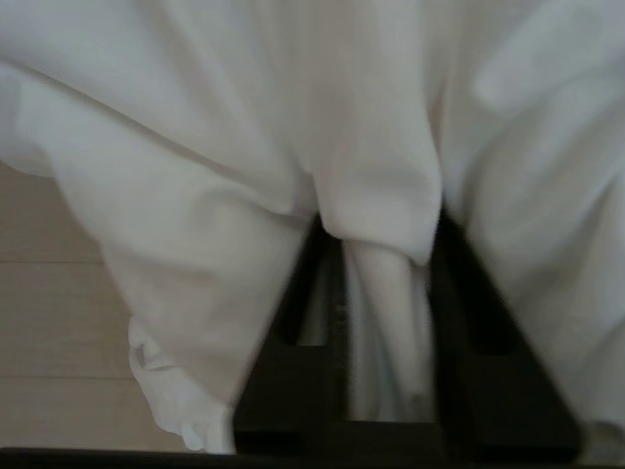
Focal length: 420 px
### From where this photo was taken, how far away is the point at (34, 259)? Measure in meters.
~0.745 m

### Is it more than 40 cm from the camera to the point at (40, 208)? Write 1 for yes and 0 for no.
1

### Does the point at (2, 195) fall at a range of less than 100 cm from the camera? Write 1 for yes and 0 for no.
1

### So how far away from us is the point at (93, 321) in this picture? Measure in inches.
~28.9 in

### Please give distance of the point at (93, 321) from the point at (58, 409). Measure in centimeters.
~15.7 cm

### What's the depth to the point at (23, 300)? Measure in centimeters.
~74.3 cm

